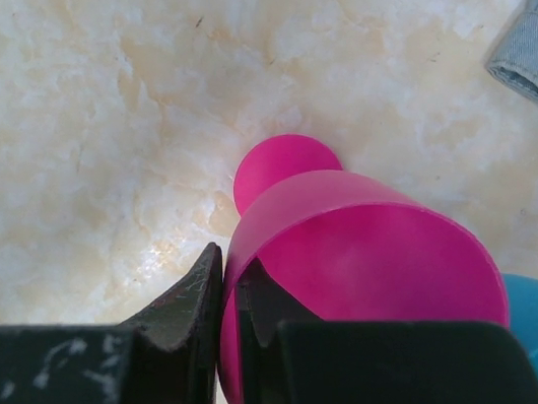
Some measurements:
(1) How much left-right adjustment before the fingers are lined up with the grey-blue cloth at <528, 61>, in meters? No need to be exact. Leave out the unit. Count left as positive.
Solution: -0.18
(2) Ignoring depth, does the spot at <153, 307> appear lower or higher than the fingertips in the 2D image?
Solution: lower
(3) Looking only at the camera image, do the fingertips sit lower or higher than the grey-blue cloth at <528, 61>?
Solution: lower
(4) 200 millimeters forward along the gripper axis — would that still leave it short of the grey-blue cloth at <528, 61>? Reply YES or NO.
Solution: NO
